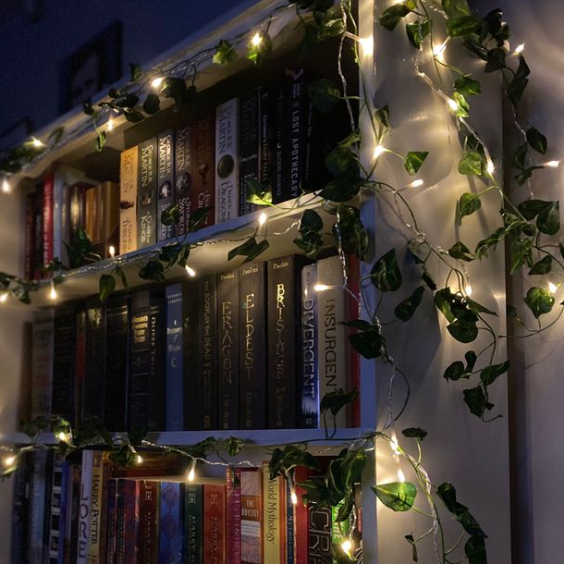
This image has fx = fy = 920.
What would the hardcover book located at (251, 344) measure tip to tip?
0.23 metres
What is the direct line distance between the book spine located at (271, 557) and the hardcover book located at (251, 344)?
0.29 metres
